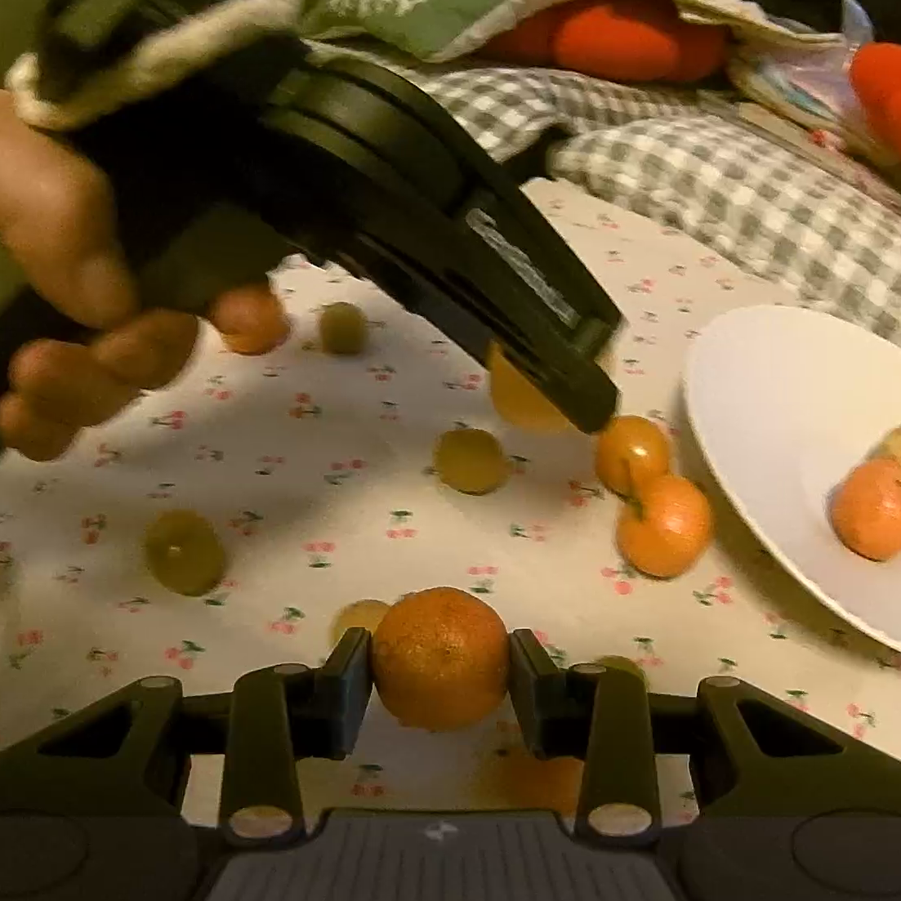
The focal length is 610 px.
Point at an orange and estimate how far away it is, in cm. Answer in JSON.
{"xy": [440, 657], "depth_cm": 12.5}
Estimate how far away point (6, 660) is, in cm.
18.5
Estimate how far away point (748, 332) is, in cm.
26.8
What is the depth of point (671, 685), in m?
0.197
